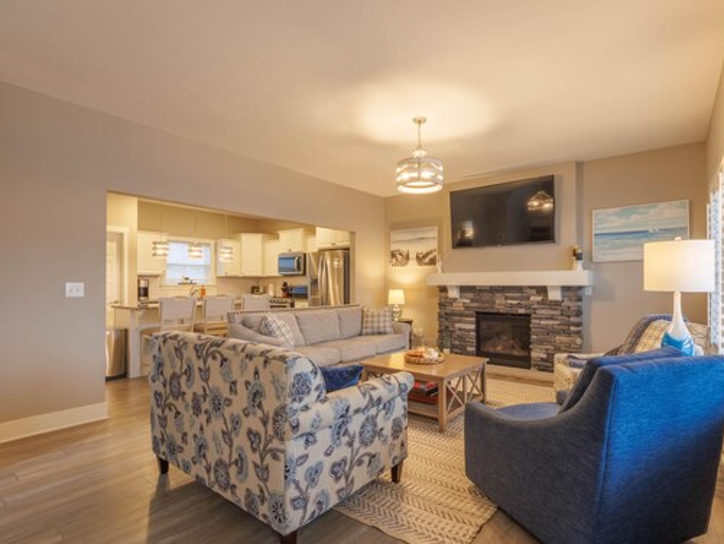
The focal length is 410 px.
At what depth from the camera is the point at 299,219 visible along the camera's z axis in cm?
567

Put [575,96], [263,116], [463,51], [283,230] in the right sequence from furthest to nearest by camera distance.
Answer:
[283,230] → [263,116] → [575,96] → [463,51]

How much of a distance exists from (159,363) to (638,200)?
511 cm

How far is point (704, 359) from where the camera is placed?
4.92ft

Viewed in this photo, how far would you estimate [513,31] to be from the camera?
243cm

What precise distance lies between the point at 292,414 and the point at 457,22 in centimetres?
233

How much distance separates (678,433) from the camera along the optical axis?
4.95 ft

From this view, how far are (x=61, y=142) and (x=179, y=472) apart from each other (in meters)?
2.92

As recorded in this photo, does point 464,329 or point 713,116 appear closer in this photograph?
point 713,116

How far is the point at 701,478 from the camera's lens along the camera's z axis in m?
1.61

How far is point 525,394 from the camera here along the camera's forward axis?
4283 mm

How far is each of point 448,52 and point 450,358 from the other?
257cm

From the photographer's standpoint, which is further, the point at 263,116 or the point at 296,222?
the point at 296,222

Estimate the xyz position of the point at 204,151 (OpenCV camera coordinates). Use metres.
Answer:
(-1.71, -1.32, 4.66)

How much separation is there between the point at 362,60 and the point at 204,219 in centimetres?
631

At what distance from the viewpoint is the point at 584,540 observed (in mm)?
1515

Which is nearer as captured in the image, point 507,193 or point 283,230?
point 507,193

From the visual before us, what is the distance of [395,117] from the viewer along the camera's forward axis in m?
3.76

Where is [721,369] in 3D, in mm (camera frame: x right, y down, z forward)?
(1440, 390, 1503)

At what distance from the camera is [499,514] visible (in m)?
2.04

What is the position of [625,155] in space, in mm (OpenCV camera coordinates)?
(3176, -1401, 4686)

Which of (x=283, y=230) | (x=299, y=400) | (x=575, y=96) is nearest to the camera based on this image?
(x=299, y=400)

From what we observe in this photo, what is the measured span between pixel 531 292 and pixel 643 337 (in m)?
2.30
